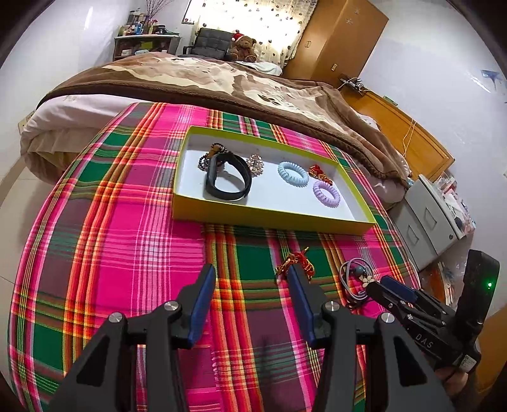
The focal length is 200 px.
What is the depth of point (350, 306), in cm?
18.4
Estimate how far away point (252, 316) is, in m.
0.149
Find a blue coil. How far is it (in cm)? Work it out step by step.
Position in the image: (293, 173)
Opposite edges: (278, 164), (308, 183)
Apparent span = √((308 − 278)² + (183 − 164)²) = 36 px
Actual span ≈ 5.5 cm
Distance from the camera = focal length × actual span ÷ apparent span = 200 × 5.5 ÷ 36 = 30.6 cm
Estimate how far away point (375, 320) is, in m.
0.069
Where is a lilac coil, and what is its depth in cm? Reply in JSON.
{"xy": [326, 193], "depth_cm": 30.7}
